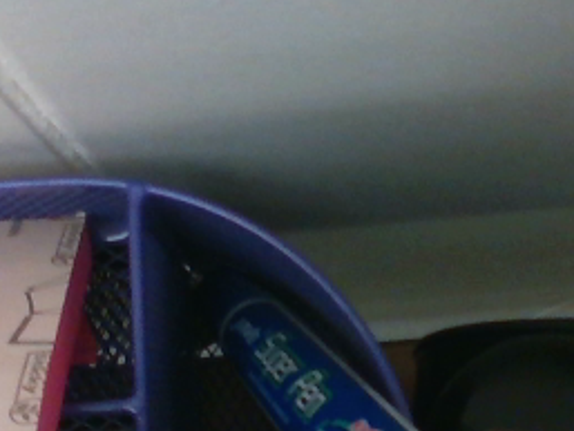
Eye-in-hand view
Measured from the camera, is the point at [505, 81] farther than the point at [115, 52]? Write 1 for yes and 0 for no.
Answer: 1
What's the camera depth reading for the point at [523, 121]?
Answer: 23.6cm.
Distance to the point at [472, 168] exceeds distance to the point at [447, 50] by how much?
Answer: 8.7cm.
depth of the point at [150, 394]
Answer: 22.8cm.
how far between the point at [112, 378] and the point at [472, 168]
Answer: 8.3cm.
